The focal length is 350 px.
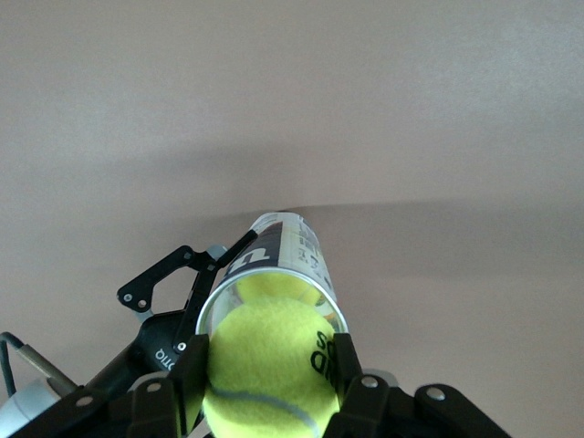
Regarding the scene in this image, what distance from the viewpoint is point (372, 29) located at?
31.3 centimetres

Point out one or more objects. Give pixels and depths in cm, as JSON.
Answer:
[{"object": "yellow tennis ball", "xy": [269, 364], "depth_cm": 13.5}, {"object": "can", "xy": [287, 251], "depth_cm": 20.7}]

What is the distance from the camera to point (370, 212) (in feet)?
1.178

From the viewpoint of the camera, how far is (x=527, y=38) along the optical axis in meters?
0.297

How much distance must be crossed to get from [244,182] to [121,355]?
195 millimetres

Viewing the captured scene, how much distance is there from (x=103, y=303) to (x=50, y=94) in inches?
9.84

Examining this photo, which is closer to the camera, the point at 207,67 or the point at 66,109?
the point at 207,67

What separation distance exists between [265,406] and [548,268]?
13.49 inches

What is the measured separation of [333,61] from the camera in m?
0.326

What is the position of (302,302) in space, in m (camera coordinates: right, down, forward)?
(0.004, 0.038, 0.162)

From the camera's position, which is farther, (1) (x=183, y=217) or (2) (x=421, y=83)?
(1) (x=183, y=217)

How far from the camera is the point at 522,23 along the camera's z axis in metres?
0.295

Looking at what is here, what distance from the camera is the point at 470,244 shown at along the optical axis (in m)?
0.352

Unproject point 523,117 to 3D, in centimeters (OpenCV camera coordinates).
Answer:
(20.6, -9.3, 31.4)

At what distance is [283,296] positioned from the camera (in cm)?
17.0

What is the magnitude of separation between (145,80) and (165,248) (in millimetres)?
182

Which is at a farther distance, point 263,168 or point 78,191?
point 78,191

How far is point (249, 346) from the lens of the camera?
0.458 ft
